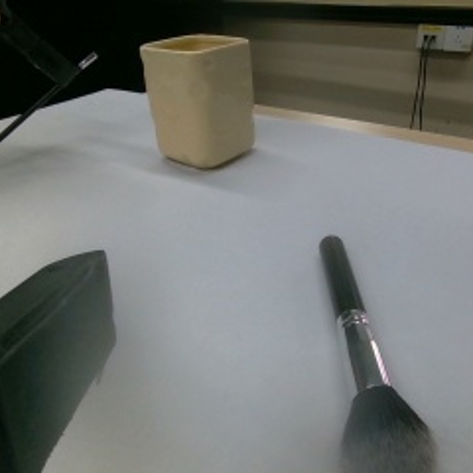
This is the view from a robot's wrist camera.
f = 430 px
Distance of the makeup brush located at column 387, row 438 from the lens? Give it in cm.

15.2cm.

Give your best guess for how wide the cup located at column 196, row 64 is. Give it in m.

0.096m.

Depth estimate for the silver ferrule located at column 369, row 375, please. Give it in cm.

18.4cm.

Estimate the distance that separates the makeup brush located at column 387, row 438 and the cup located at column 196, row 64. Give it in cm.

31.6cm.

